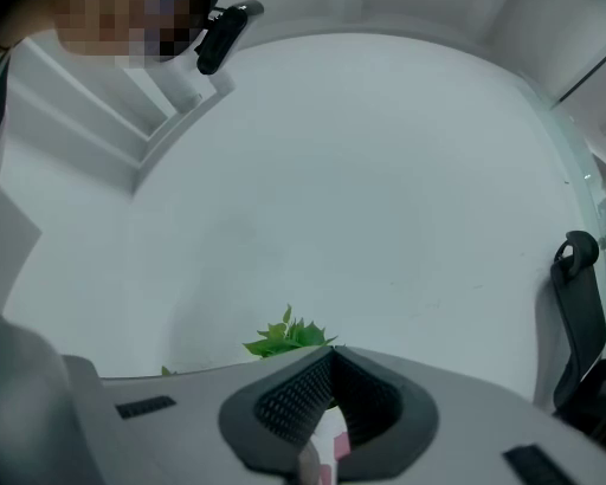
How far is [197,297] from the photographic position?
516 millimetres

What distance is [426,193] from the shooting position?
464 millimetres

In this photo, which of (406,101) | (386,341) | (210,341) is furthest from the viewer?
(406,101)

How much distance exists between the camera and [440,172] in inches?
18.47

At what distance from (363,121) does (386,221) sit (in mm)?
387

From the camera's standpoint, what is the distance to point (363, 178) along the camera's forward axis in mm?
505

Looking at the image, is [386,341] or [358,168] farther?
[358,168]

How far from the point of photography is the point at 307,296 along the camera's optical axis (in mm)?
463

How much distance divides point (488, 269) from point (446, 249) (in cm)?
17.9

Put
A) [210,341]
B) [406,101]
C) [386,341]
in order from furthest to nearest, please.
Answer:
[406,101] → [210,341] → [386,341]

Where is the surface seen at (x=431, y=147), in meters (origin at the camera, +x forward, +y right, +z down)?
(0.492, 0.437, -0.350)

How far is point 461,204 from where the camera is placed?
43.7 centimetres

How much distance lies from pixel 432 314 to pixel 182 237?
2.682 ft

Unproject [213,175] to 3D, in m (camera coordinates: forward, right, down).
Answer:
(0.594, -0.316, -0.234)

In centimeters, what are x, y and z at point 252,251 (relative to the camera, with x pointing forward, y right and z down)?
(51.3, -14.5, 2.4)

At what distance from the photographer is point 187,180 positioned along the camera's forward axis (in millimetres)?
615

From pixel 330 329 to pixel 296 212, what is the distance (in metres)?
0.339

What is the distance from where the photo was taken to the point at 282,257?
1.624ft

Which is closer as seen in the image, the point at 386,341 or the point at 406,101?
the point at 386,341

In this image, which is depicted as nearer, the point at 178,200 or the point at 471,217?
the point at 471,217

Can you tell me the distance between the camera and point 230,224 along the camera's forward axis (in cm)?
54.3

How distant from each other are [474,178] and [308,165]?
1.932 feet

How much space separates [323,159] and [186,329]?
0.699 m
